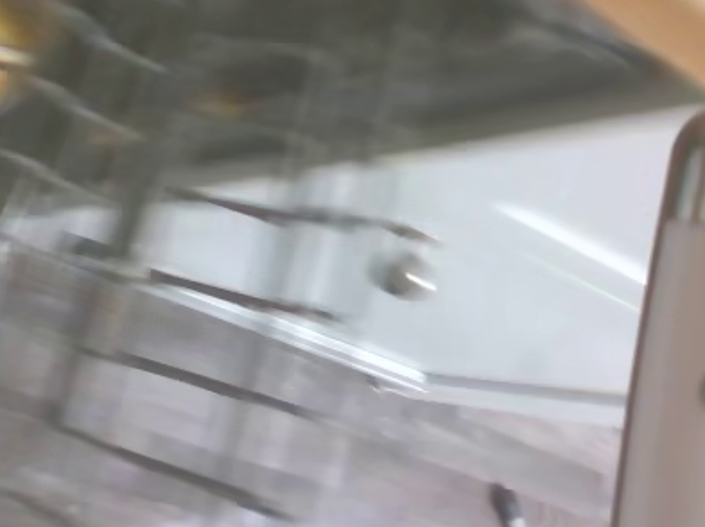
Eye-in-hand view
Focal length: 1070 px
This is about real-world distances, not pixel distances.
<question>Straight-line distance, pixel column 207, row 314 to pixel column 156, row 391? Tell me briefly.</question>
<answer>Approximately 0.099 meters.</answer>
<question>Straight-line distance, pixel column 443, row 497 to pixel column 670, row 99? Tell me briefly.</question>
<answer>Approximately 1.099 meters.</answer>
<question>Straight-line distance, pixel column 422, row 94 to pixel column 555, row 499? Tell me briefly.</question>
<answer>Approximately 1.169 meters.</answer>
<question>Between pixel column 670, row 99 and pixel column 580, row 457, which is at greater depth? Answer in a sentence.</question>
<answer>My answer is pixel column 580, row 457.</answer>
